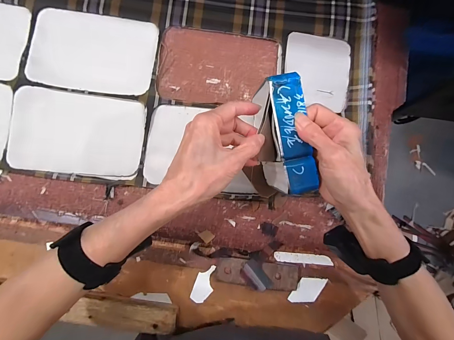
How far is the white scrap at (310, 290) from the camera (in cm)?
40.4
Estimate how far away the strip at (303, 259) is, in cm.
41.3
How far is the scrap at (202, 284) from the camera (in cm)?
40.1
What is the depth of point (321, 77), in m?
0.421
